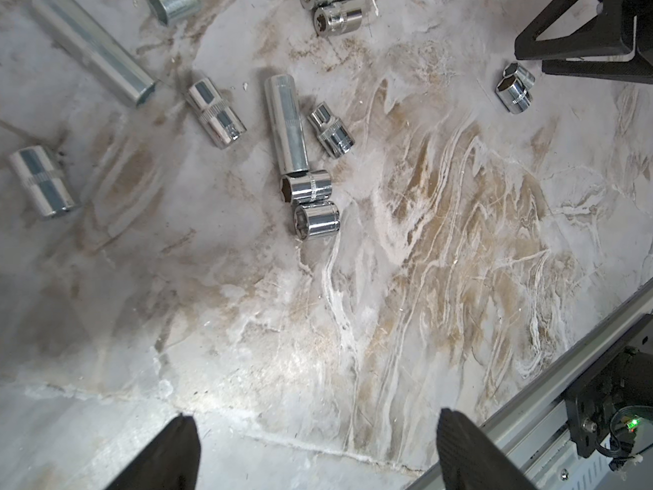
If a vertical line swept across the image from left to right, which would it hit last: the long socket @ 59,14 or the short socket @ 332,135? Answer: the short socket
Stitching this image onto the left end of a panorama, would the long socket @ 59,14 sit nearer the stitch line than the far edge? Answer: no
